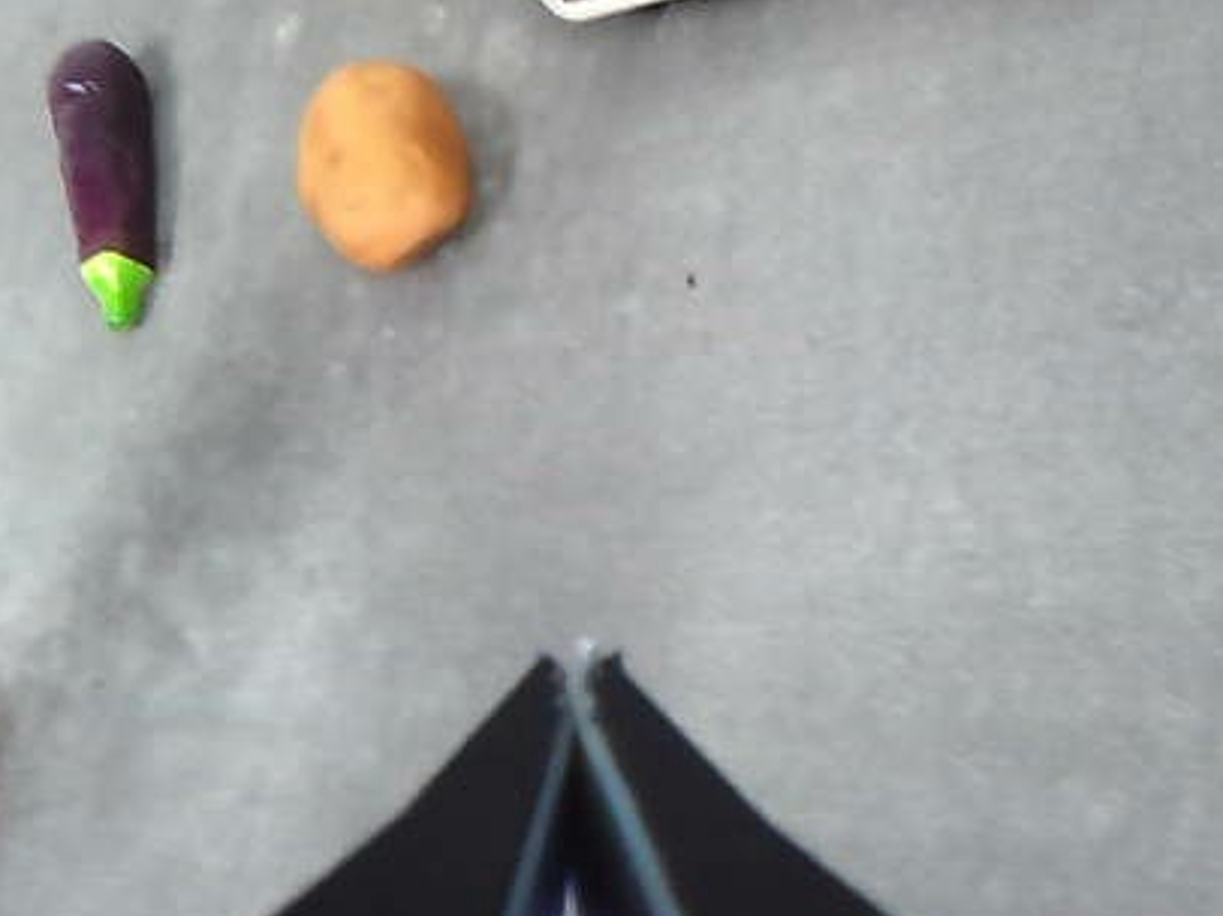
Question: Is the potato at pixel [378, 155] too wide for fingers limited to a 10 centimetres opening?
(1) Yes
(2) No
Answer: 2

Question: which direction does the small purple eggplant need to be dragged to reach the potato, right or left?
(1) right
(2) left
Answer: 1

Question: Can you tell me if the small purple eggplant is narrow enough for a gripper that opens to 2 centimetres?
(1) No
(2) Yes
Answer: 1

